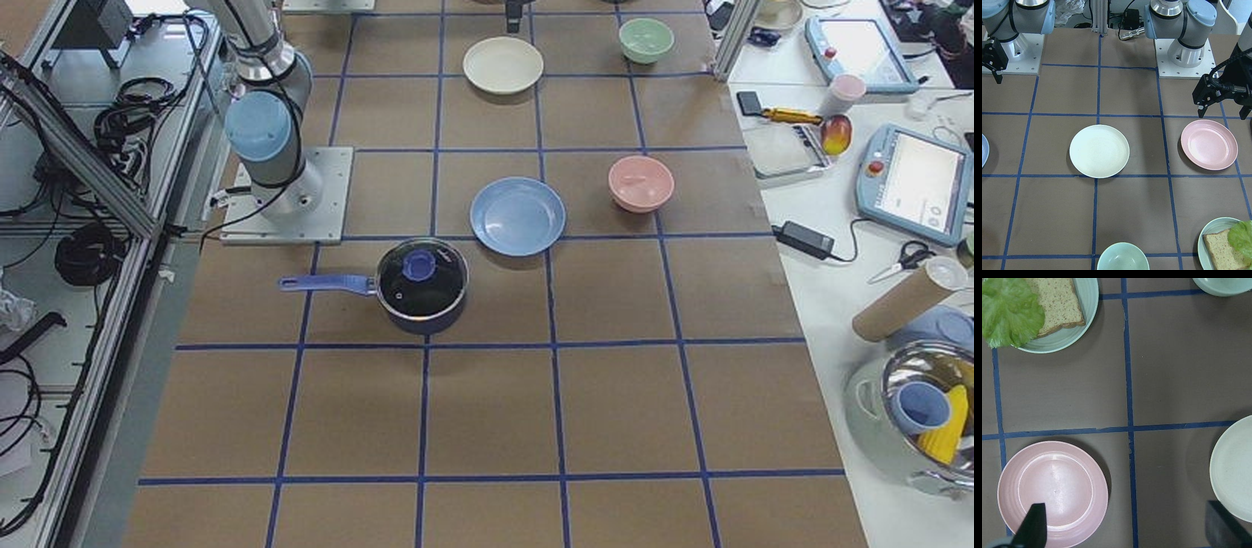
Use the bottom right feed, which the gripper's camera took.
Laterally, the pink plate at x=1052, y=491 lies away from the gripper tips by 4.5 inches left.
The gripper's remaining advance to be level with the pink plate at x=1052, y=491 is 12.8 inches.
